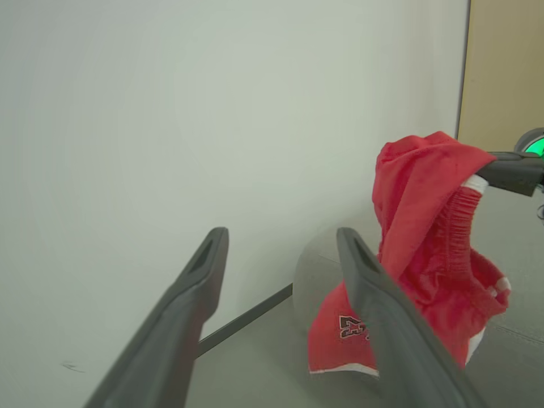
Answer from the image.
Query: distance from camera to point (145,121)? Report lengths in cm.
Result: 60.2 centimeters.
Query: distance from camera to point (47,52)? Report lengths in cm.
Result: 48.1 centimeters.
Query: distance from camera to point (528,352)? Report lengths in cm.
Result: 33.8 centimeters.
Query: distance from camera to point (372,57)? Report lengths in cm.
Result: 102.5 centimeters.
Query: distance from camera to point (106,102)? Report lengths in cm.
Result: 55.1 centimeters.
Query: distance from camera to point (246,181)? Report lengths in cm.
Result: 79.0 centimeters.
